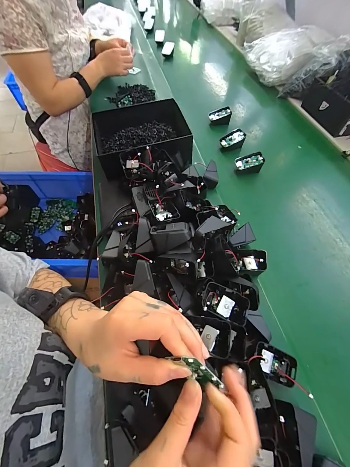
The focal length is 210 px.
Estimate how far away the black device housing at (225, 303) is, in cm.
31.3
